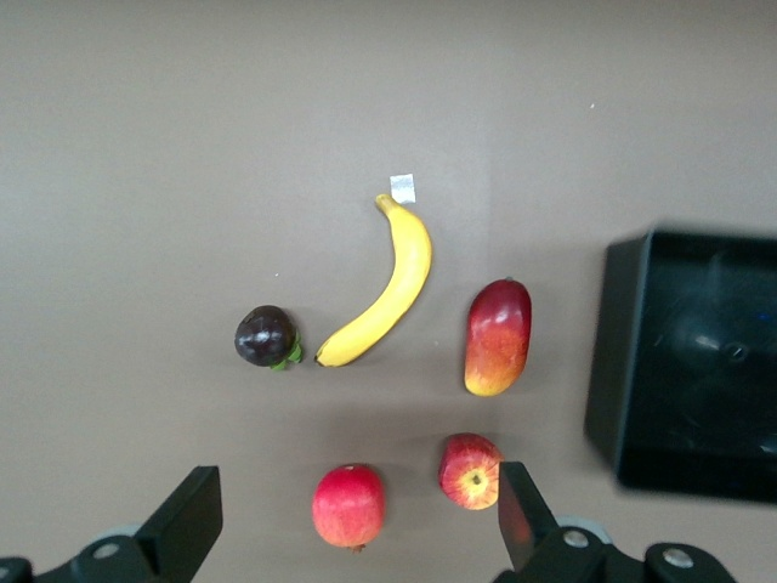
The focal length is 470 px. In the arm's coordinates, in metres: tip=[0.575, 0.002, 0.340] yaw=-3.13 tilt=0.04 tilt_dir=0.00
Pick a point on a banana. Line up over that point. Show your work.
Banana: at (406, 281)
Spot straight below the gripper: (394, 326)
Offset right in the picture ≈ 0.014 m
Offset up in the picture ≈ 0.051 m
Picture right, in the arm's axes = (cos(yaw), sin(yaw)) = (cos(-3.13), sin(-3.13)) = (-1.000, -0.012)
Picture up, in the arm's axes = (-sin(yaw), cos(yaw)) = (0.012, -1.000)
Move = offset right × picture right + offset up × picture up = 0.014 × (-1.000, -0.012) + 0.051 × (0.012, -1.000) = (-0.013, -0.051) m
Target = tip + move = (0.575, 0.002) + (-0.013, -0.051) = (0.562, -0.049) m
Length of the move = √((-0.013)² + (-0.051)²) = 0.053 m
Lined up to begin with (within 0.02 m)? 0.053 ≥ 0.02, so no
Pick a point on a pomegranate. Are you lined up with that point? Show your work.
Pomegranate: at (349, 503)
Spot straight below the gripper: (394, 326)
Offset right in the picture ≈ -0.046 m
Offset up in the picture ≈ -0.168 m
Picture right, in the arm's axes = (cos(yaw), sin(yaw)) = (cos(-3.13), sin(-3.13)) = (-1.000, -0.012)
Picture up, in the arm's axes = (-sin(yaw), cos(yaw)) = (0.012, -1.000)
Move = offset right × picture right + offset up × picture up = -0.046 × (-1.000, -0.012) + (-0.168) × (0.012, -1.000) = (0.044, 0.169) m
Target = tip + move = (0.575, 0.002) + (0.044, 0.169) = (0.619, 0.171) m
Length of the move = √(0.044² + 0.169²) = 0.175 m
Lined up (within 0.02 m)? 0.175 ≥ 0.02, so no
